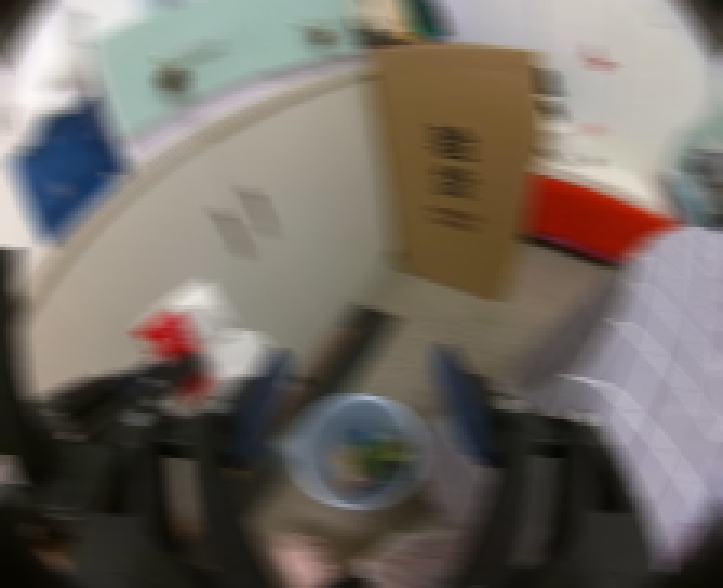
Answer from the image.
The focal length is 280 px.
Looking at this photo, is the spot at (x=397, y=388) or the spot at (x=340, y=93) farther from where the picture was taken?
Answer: the spot at (x=397, y=388)
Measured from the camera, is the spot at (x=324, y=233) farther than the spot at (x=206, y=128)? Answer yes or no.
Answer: yes
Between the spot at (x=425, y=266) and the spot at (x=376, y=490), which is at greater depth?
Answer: the spot at (x=425, y=266)
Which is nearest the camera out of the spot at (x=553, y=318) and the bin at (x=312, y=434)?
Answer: the bin at (x=312, y=434)
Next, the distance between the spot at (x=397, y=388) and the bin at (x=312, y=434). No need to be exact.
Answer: 342 mm
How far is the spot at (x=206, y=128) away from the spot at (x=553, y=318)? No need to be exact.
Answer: 1125 mm
